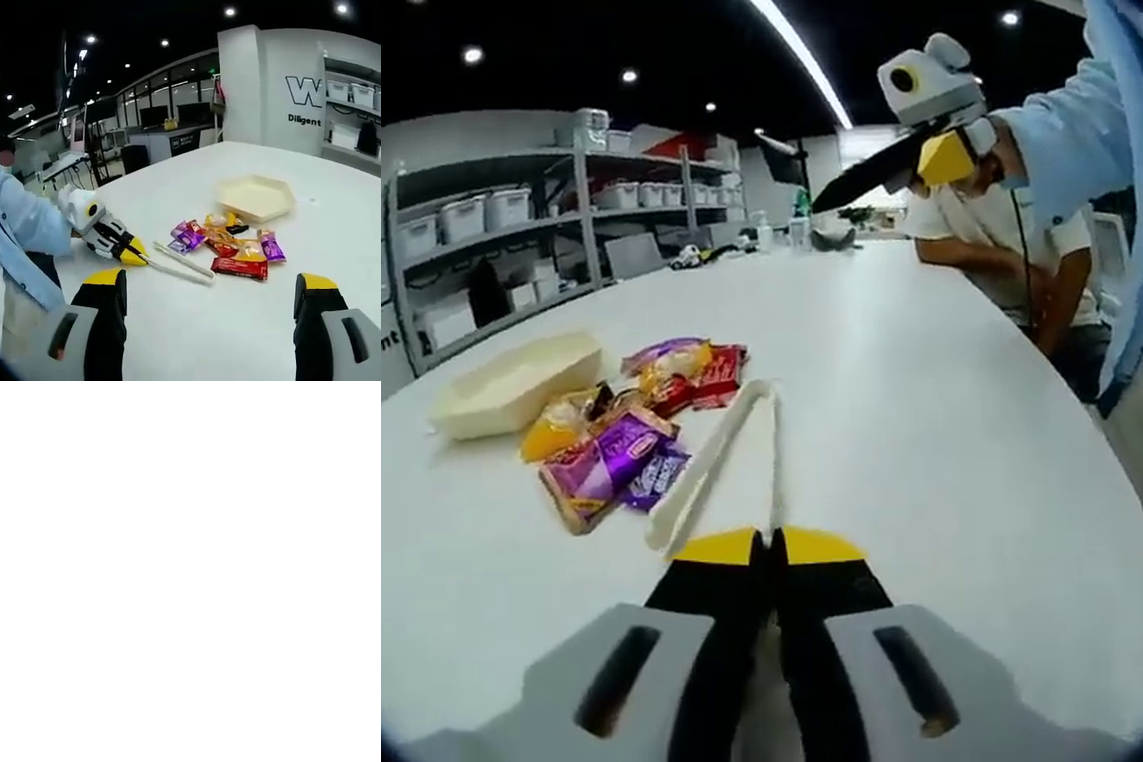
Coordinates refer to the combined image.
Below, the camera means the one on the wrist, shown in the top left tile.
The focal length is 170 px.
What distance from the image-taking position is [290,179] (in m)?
0.53

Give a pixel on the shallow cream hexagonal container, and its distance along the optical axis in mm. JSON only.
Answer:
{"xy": [256, 197], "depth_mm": 436}

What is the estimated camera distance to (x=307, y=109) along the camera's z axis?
180.1 centimetres

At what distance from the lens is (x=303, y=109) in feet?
6.05

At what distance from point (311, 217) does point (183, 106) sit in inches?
145.17

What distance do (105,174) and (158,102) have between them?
263.3cm

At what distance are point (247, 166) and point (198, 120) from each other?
8.712 feet

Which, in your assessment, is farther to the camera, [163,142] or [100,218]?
[163,142]

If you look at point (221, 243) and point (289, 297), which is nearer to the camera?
point (289, 297)

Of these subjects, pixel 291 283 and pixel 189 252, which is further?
pixel 189 252

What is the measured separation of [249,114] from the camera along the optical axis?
7.390 feet

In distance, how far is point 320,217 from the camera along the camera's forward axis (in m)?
0.33

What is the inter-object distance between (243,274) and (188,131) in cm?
235.7

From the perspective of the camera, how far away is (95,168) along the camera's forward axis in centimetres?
89.0

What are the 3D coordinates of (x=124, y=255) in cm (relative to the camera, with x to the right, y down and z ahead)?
(-11.8, 11.3, 26.7)

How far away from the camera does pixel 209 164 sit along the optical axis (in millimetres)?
731

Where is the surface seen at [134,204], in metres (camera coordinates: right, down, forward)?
(-0.167, 0.042, 0.481)

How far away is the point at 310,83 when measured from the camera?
1.59m
